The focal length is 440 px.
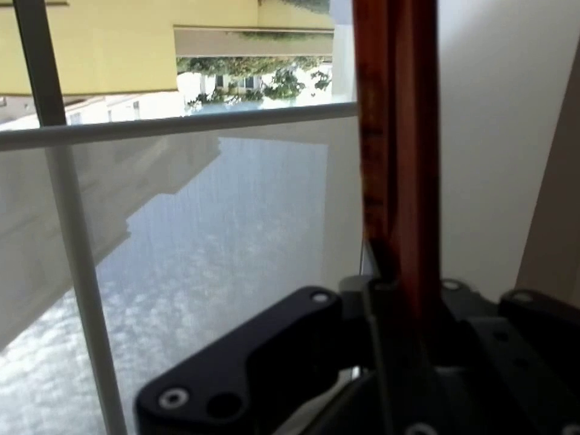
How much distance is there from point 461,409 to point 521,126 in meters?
1.117

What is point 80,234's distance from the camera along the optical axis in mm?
1036

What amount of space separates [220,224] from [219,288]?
0.651 feet

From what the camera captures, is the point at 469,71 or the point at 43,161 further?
the point at 469,71

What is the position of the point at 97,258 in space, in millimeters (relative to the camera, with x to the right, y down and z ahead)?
(-457, 99, 1076)

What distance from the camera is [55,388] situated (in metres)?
1.143

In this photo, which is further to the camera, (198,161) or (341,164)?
(341,164)

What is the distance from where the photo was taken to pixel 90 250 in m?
1.060

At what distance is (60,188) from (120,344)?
0.455 m

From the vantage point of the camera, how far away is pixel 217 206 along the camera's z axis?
118.2 centimetres

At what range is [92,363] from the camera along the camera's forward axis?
3.833 ft

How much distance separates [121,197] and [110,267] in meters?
0.184

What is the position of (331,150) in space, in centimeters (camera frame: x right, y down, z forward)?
(12.5, -19.9, 131.2)

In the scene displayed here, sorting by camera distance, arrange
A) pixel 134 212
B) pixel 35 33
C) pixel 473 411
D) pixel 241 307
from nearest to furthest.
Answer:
pixel 473 411 → pixel 35 33 → pixel 134 212 → pixel 241 307

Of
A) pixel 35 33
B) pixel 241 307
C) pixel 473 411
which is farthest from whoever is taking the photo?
pixel 241 307

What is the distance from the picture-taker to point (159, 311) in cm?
121.0

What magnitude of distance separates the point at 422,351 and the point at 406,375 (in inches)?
0.41

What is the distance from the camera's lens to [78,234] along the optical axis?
3.393 feet

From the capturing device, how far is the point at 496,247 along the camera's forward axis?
1.173 metres

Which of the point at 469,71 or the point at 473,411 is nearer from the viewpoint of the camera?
the point at 473,411

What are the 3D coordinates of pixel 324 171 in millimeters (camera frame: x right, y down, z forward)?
(105, -137, 1326)

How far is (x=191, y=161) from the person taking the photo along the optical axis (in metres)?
1.100

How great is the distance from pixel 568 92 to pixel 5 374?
1425 mm
